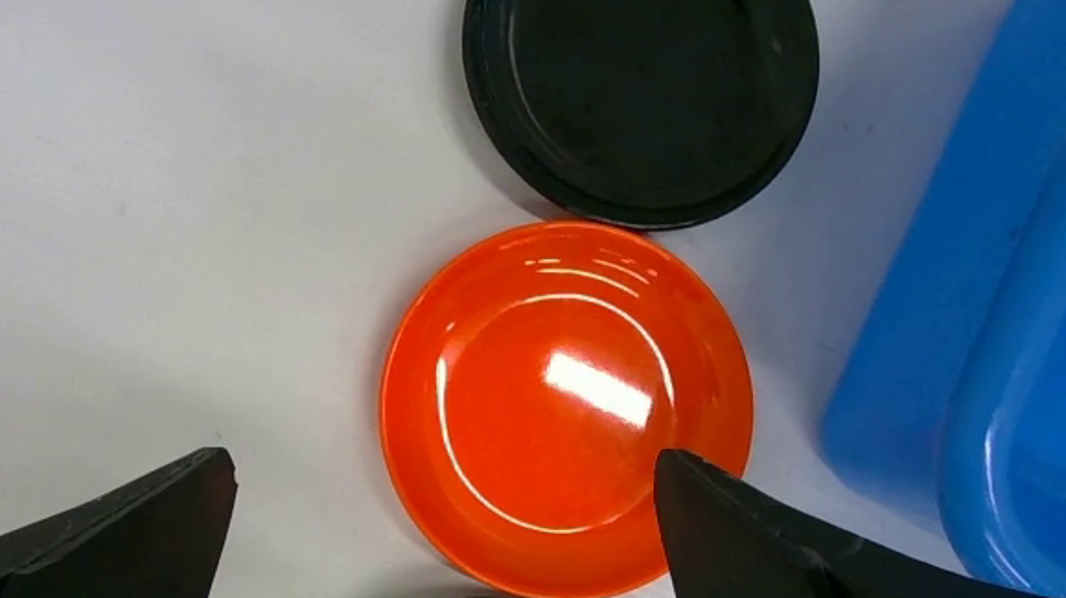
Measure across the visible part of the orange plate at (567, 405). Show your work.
Real size ≈ 15.0 cm
Edge pixels: (446, 557), (676, 258)
Apparent size = √((676 - 446)² + (557 - 258)²) = 377 px
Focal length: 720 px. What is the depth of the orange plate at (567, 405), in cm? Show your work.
Depth = focal length × real size / apparent size = 720 × 15.0 / 377 = 28.6 cm
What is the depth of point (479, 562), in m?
0.282
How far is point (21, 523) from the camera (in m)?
0.280
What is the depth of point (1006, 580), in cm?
18.5
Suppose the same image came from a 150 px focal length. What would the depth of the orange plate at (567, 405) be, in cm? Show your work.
Depth = focal length × real size / apparent size = 150 × 15.0 / 377 = 6.0 cm
